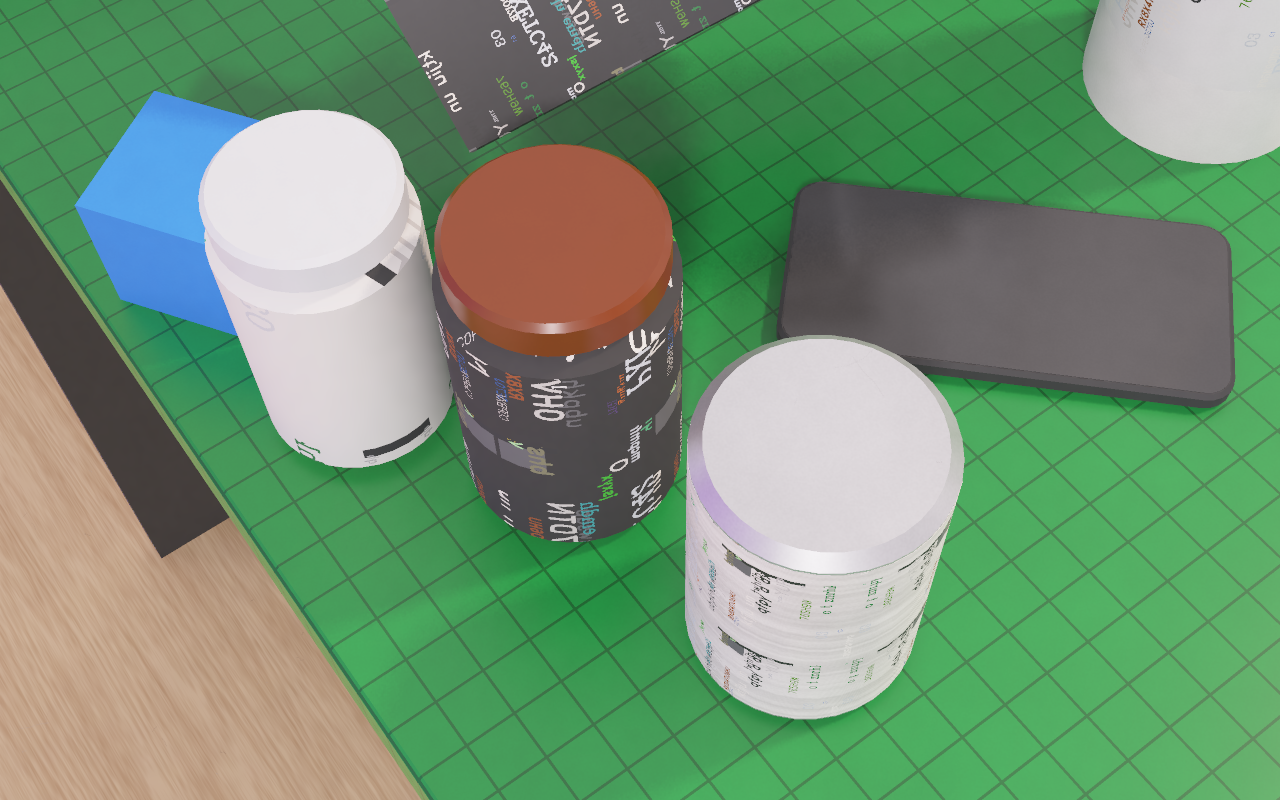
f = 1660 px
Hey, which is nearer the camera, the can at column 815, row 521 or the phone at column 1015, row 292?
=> the can
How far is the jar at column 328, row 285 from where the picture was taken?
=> 47.6 cm
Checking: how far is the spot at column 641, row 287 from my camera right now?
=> 45.0 cm
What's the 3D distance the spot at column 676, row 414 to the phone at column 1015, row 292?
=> 14.6 cm
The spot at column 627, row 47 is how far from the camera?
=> 55.4 cm
